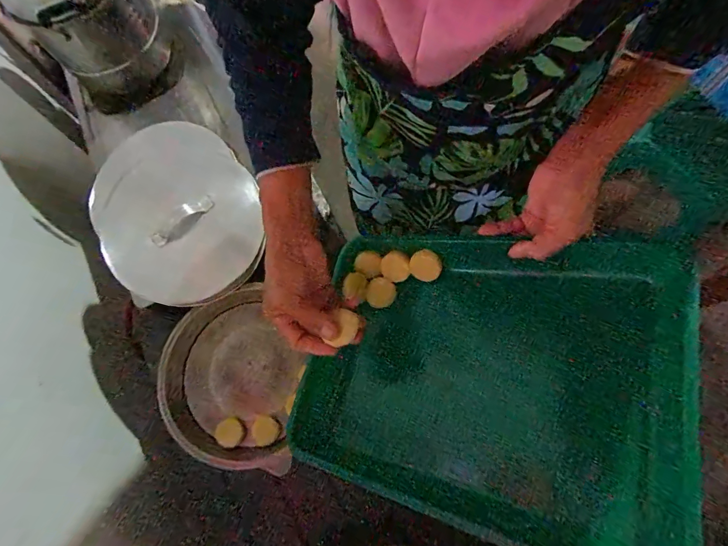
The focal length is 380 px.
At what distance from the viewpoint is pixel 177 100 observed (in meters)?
0.82

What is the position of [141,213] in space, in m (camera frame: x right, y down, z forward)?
(-0.348, -0.092, 0.596)

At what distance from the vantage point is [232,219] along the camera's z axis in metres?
0.63

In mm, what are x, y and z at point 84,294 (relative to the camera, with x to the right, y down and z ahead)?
(-817, 64, 1117)

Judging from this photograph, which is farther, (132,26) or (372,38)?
(132,26)

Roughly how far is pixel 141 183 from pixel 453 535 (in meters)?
0.69

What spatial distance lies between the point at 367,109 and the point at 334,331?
1.012 ft

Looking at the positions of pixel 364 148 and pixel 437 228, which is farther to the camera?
pixel 437 228

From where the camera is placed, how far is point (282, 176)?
1.313 feet

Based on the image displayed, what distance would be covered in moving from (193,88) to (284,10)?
55.5 cm

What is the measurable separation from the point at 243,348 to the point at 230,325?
4.5 cm

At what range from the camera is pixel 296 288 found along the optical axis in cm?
40.4

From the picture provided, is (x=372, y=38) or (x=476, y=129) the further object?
(x=476, y=129)

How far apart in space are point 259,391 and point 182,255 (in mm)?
246

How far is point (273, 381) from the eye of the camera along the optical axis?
0.61 m

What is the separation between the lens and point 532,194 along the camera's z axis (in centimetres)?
40.0

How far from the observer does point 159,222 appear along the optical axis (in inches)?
23.31

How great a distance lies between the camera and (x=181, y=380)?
0.58m

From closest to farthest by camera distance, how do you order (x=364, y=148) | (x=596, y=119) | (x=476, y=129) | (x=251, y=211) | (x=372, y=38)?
(x=372, y=38) → (x=596, y=119) → (x=476, y=129) → (x=364, y=148) → (x=251, y=211)

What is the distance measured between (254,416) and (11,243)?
856 millimetres

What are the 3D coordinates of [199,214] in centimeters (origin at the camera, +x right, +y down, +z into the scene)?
(-26.4, -9.4, 61.2)

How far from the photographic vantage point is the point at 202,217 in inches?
24.21

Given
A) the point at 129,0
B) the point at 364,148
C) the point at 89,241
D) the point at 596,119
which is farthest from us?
the point at 89,241
